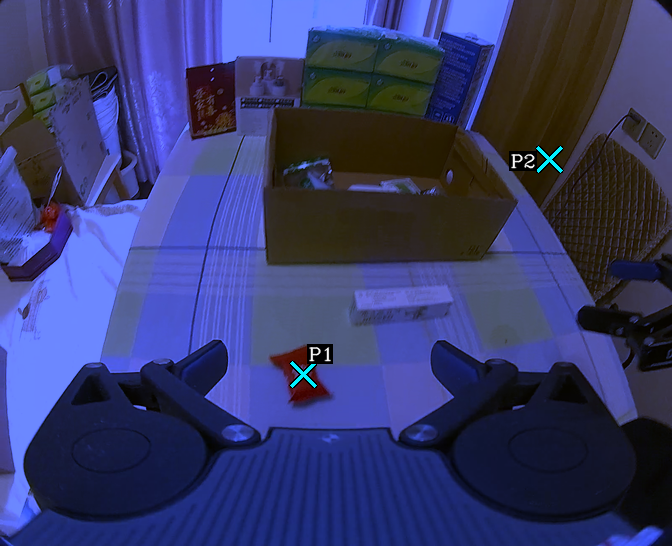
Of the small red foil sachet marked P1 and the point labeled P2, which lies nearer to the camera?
The small red foil sachet marked P1

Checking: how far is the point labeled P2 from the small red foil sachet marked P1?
110.3 centimetres

